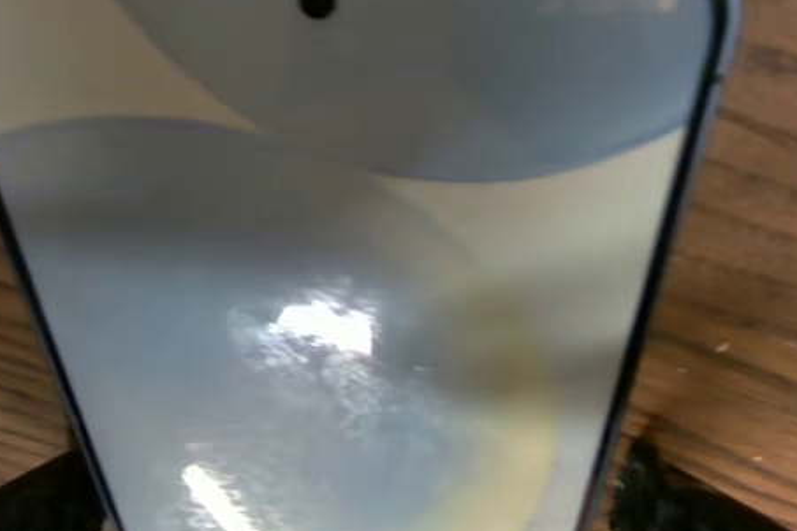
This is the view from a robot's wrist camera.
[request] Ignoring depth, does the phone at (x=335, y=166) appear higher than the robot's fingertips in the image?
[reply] yes
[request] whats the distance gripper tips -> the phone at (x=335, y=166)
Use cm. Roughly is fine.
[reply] 6 cm
